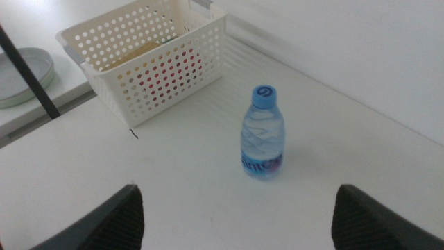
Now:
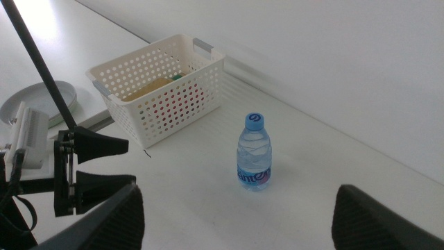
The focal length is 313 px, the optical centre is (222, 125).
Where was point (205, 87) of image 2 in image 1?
[202, 53]
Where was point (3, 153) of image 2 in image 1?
moved
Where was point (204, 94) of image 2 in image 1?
[202, 61]
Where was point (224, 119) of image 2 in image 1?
[226, 92]
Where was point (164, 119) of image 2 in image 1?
[153, 92]
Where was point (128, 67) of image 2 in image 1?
[110, 28]
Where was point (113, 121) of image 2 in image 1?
[95, 94]
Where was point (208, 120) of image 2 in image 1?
[207, 93]
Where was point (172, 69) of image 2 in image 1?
[164, 32]
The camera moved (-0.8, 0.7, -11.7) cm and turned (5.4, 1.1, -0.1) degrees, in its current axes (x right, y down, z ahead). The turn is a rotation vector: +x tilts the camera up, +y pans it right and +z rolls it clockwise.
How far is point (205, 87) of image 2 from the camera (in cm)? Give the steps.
In image 1: (202, 53)
Lens distortion: small
Without the rotation = (202, 53) rotated by (-5.4, -1.1, 0.1) degrees = (196, 83)
Parallax in x = 196 − 205 = -9 px, too small to triangulate
Depth by eye ≈ 71.4 cm
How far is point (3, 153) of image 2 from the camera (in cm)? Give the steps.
In image 1: it moved, so can't triangulate
Depth by eye ≈ 34.0 cm
